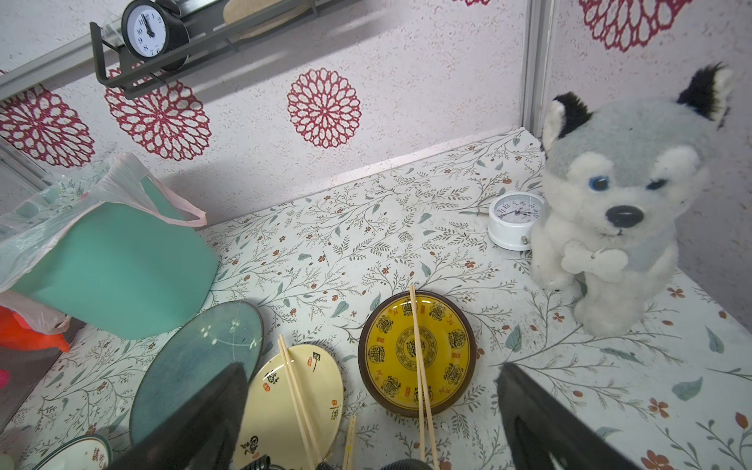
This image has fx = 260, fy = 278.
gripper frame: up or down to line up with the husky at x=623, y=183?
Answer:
up
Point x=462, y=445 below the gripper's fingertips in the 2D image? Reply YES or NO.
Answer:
YES
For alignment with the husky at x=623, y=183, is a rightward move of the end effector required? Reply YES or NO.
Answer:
YES
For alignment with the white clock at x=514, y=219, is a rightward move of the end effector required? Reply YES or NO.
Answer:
YES
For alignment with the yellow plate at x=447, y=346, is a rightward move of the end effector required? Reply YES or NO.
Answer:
YES
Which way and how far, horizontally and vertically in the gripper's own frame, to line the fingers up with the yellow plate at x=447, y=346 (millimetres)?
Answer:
right: 95 mm and down: 190 mm
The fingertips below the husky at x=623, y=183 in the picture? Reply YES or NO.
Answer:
YES
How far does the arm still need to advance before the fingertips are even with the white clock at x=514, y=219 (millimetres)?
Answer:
310 mm
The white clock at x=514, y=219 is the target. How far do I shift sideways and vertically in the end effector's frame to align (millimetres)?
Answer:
right: 216 mm and down: 80 mm
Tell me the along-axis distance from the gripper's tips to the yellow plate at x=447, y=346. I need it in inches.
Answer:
7.1 in
